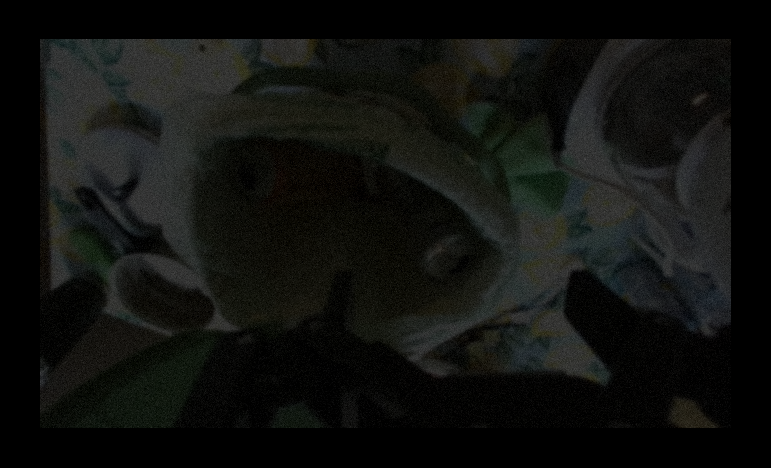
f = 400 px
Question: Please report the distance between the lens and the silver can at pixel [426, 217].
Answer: approx. 33.4 cm

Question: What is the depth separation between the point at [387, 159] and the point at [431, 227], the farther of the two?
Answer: approx. 4.5 cm

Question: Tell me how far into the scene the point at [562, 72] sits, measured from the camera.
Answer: approx. 39.6 cm

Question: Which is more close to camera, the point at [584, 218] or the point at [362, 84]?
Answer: the point at [362, 84]

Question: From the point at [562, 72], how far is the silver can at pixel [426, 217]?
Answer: approx. 21.4 cm

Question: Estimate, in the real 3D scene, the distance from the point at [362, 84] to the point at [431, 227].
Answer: approx. 15.7 cm

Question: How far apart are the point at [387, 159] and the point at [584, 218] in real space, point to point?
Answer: approx. 34.8 cm

